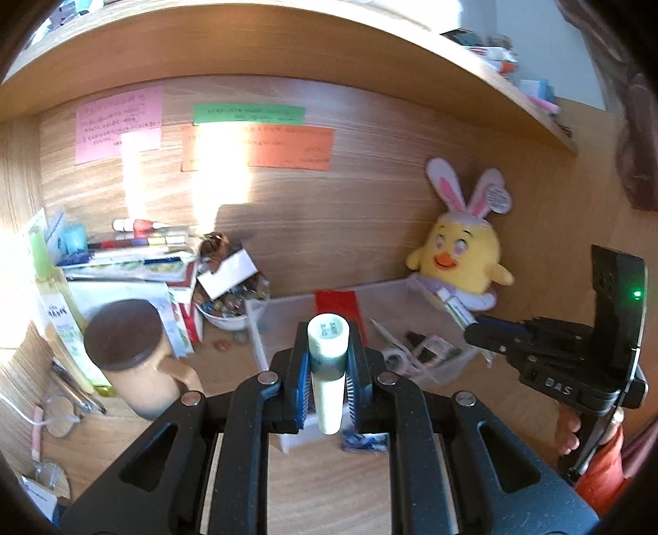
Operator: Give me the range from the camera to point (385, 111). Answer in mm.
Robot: 328 mm
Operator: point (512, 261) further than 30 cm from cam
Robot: Yes
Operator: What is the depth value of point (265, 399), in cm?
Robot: 6.8 cm
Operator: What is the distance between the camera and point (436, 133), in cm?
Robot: 37.4 cm
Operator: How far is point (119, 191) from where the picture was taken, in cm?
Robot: 24.8 cm
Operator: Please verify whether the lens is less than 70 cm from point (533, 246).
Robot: Yes
